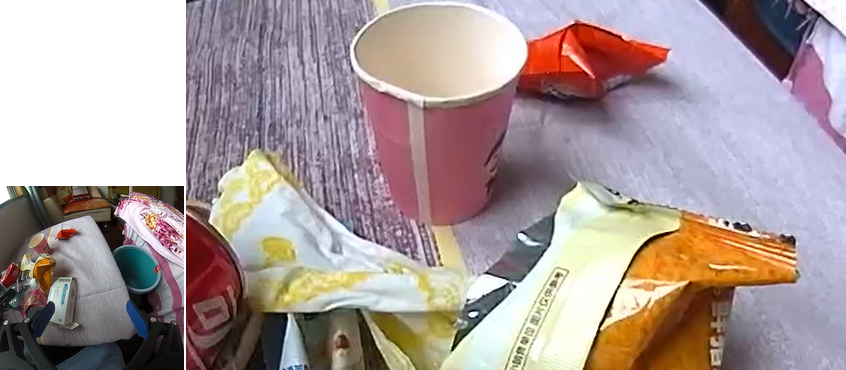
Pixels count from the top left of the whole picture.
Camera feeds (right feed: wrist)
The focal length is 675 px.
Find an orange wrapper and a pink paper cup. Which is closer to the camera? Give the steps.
Orange wrapper: at (592, 57), depth ≈ 37.1 cm
Pink paper cup: at (439, 106), depth ≈ 24.8 cm
Depths: 24.8 < 37.1
Closer to the camera: pink paper cup
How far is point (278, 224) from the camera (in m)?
0.246
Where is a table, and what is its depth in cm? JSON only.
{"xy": [746, 140], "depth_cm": 37.8}
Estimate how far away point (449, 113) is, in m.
0.253
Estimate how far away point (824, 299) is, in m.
0.303
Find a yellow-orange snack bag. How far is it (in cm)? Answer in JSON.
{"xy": [637, 314], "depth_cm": 19.7}
